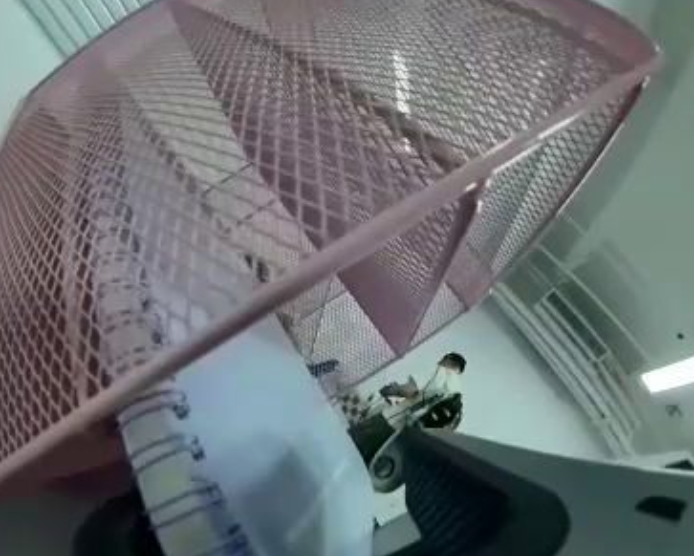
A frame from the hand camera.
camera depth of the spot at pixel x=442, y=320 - 0.255 m
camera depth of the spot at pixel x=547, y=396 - 2.891 m
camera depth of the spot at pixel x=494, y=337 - 3.279 m
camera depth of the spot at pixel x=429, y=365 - 3.149 m
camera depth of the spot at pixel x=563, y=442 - 2.615 m
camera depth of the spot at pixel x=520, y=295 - 3.183 m
